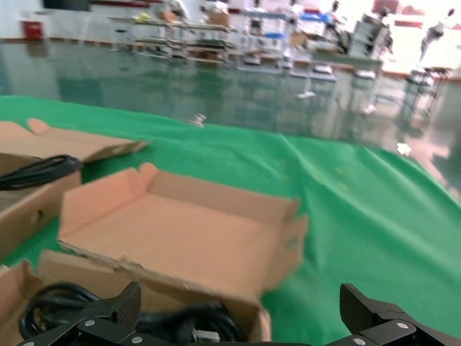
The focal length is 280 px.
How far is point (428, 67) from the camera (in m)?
3.832
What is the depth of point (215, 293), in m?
0.257
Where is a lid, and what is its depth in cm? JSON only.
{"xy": [233, 241], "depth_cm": 35.6}
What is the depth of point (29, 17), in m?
5.148
